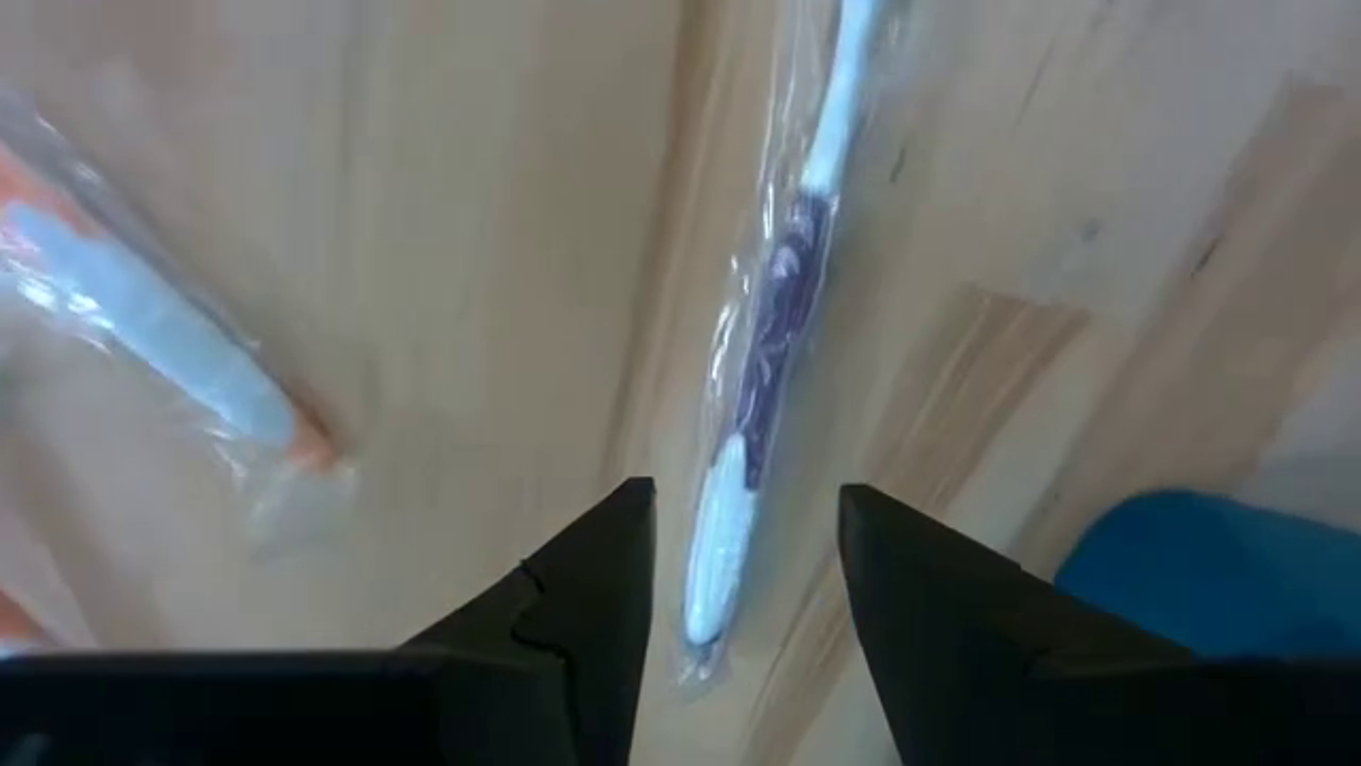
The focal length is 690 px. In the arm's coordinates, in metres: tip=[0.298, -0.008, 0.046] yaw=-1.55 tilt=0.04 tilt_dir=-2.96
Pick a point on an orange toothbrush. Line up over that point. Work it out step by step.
Orange toothbrush: at (179, 341)
Spot straight below the gripper: (734, 411)
Error right in the image ≈ -0.111 m
Error up in the image ≈ 0.017 m
Image right, in the arm's axes = (cos(yaw), sin(yaw)) = (cos(-1.55), sin(-1.55)) = (0.021, -1.000)
Image up, in the arm's axes = (-sin(yaw), cos(yaw)) = (1.000, 0.021)
Move = error right · image right + error up · image up = -0.111 · (0.021, -1.000) + 0.017 · (1.000, 0.021) = (0.015, 0.111) m
New position = tip + move = (0.298, -0.008) + (0.015, 0.111) = (0.313, 0.103) m
Length of the move = √(0.015² + 0.111²) = 0.112 m
Lined up before the move (within 0.02 m)? 0.112 ≥ 0.02, so no
